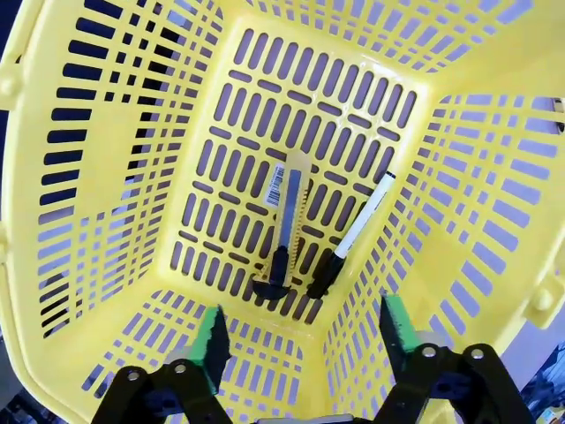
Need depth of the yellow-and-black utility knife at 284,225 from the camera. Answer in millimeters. 282
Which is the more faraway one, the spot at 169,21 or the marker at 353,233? marker at 353,233
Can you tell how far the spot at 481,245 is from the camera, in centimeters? 14.1
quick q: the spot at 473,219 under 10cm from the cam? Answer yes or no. no
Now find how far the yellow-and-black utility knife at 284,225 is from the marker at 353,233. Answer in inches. 2.4
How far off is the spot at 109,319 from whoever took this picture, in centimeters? 24.3
